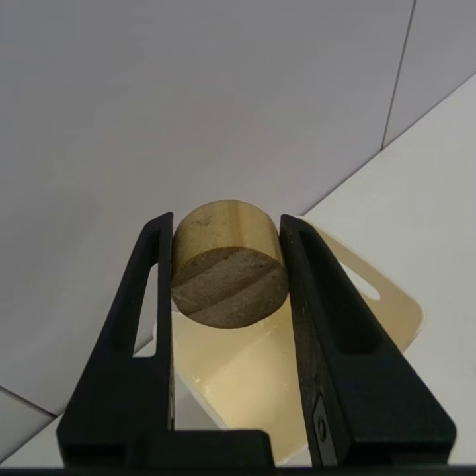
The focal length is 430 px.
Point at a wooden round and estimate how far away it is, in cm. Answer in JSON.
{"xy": [230, 272], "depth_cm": 11.2}
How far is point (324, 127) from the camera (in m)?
0.348
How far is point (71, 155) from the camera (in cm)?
20.9
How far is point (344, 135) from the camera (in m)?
0.378
